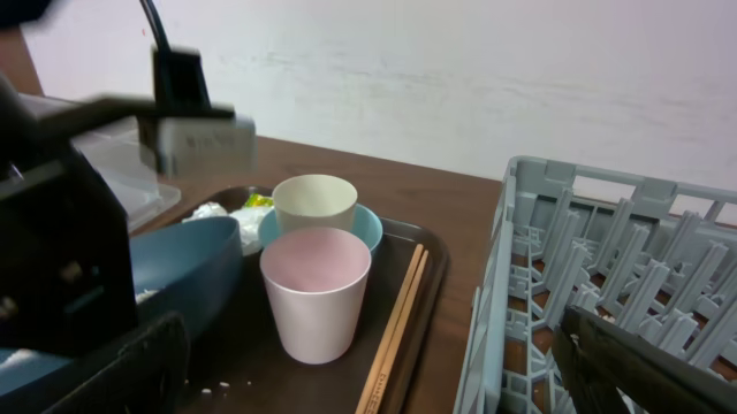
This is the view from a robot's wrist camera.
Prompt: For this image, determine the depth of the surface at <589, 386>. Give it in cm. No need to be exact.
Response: 8 cm.

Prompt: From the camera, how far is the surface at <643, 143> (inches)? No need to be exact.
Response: 20 in.

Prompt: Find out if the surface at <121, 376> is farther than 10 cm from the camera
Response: No.

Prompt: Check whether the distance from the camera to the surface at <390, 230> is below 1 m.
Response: Yes.

